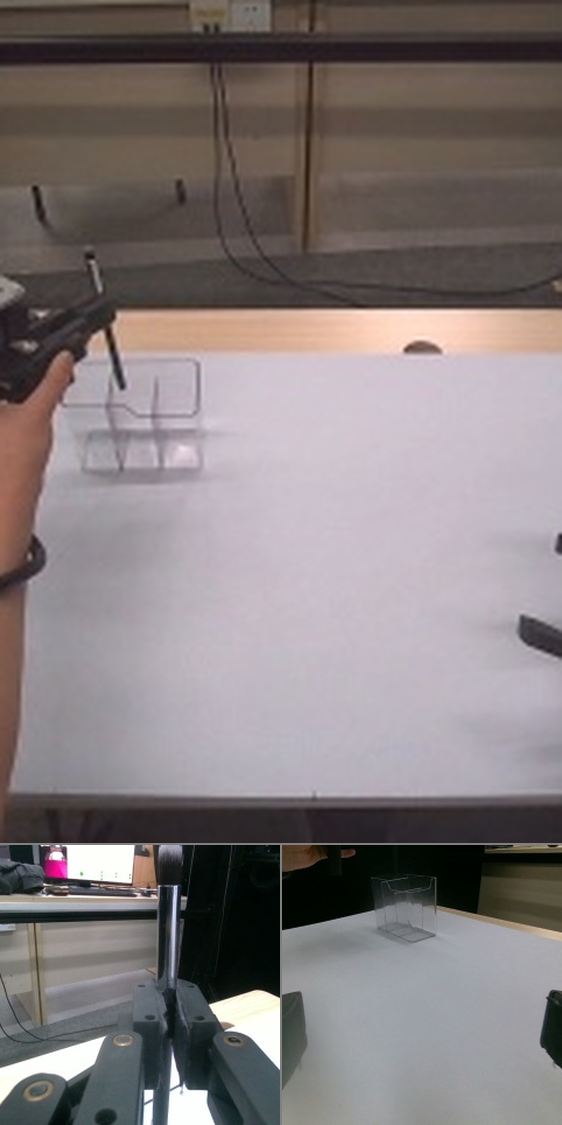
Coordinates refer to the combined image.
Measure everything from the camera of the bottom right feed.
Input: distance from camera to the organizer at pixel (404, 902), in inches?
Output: 16.1 inches or so.
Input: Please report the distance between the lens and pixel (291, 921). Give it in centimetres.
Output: Somewhere near 103.8 centimetres.
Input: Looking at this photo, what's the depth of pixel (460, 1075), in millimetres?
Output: The camera is 194 millimetres from pixel (460, 1075).
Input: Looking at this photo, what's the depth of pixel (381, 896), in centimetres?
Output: The camera is 45.9 centimetres from pixel (381, 896).
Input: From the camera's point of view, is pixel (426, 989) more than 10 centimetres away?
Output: yep
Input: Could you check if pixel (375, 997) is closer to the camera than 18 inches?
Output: yep
